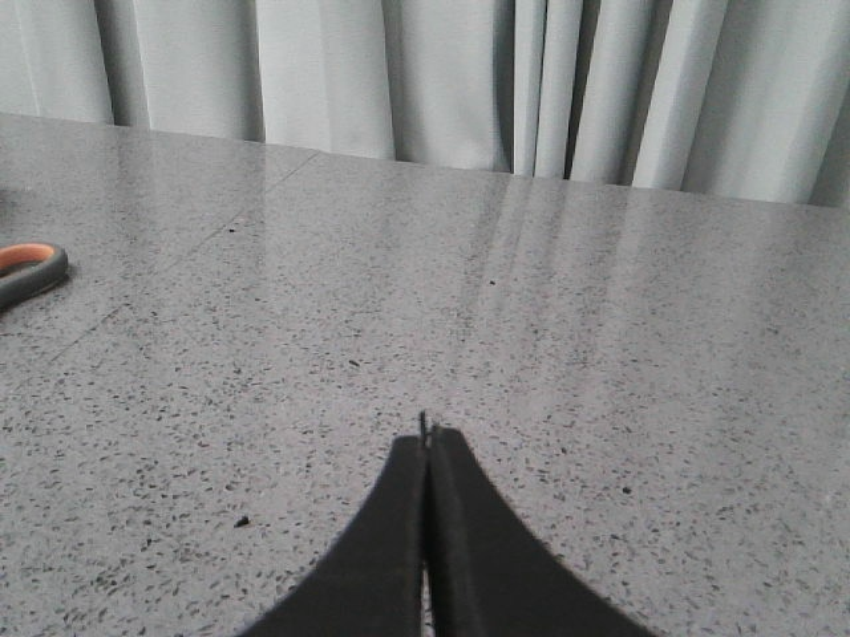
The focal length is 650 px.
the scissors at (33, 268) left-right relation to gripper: left
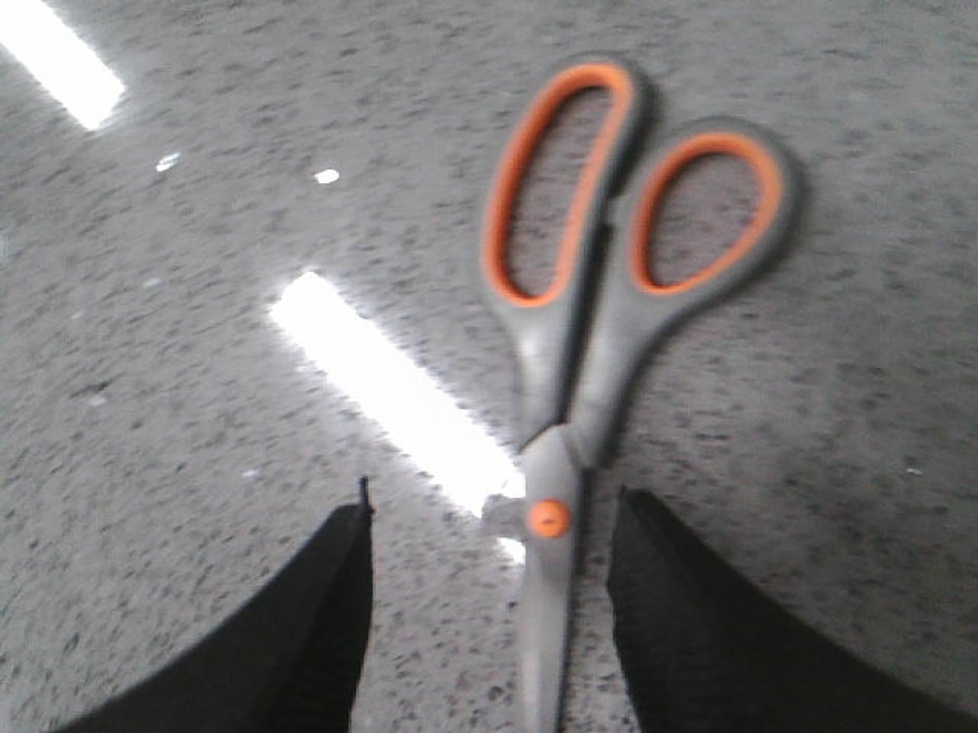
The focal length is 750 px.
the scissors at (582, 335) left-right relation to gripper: right
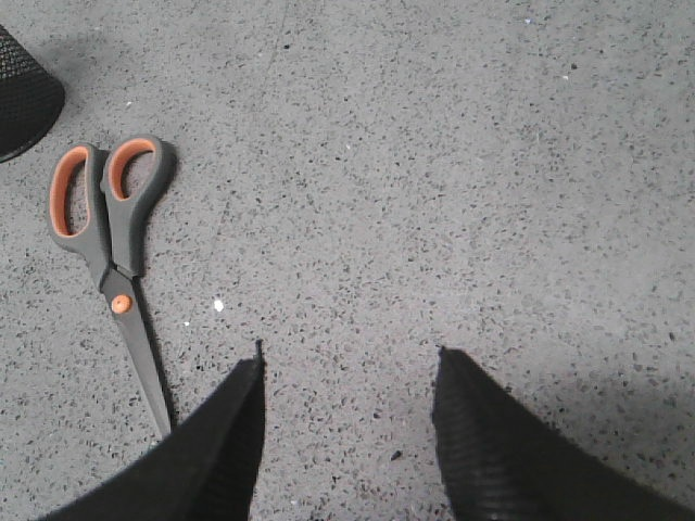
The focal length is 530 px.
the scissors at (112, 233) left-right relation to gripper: left
